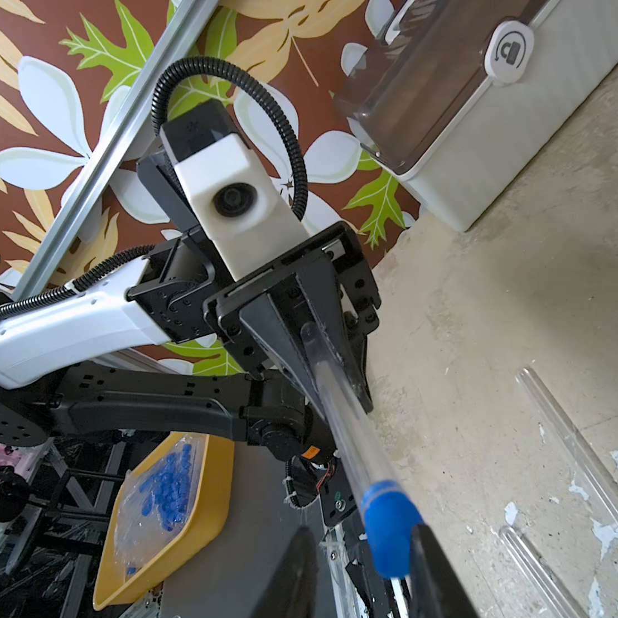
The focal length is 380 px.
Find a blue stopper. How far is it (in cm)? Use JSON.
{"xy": [392, 514], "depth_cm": 9.6}
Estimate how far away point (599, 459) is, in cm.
30.0
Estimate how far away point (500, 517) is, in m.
0.34
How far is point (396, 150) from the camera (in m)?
0.45
